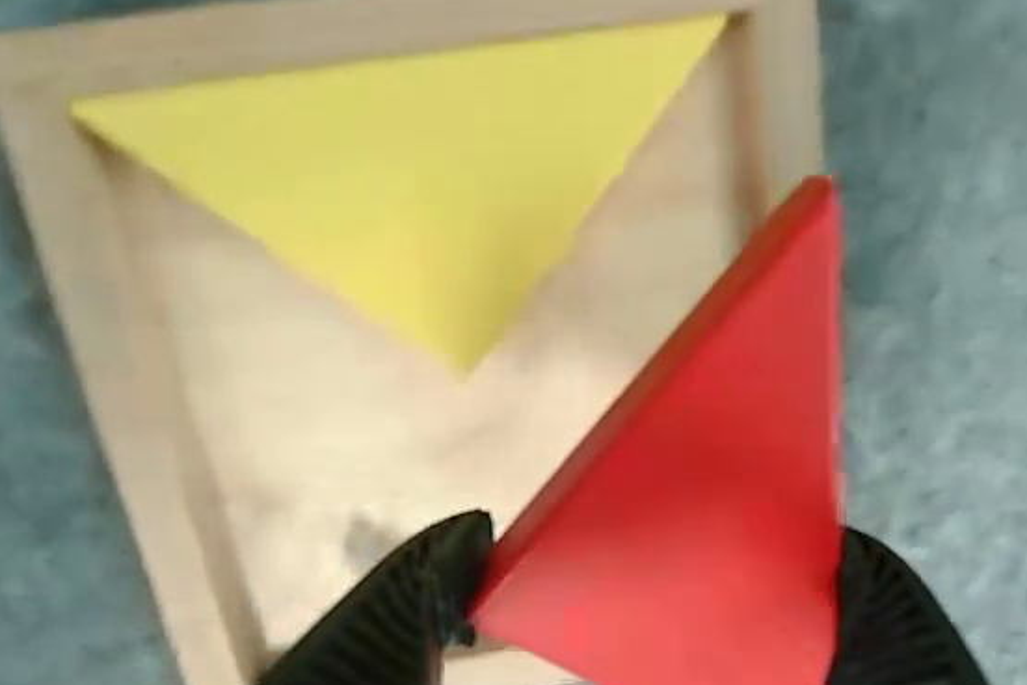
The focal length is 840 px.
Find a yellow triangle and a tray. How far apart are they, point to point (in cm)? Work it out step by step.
Yellow triangle: pixel (419, 172), depth ~ 12.6 cm
Tray: pixel (112, 404), depth ~ 13.3 cm
Difference in the image plane ~ 6.1 cm
Depth difference = 13.3 - 12.6 = 0.7 cm
Distance = sqrt(difference in the image plane**2 + depth difference**2) = sqrt(6.1**2 + 0.7**2) = 6.1 cm
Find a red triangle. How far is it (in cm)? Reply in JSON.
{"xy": [696, 531], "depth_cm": 10.3}
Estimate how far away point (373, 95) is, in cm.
12.3
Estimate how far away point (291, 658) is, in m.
0.09
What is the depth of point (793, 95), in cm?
13.1
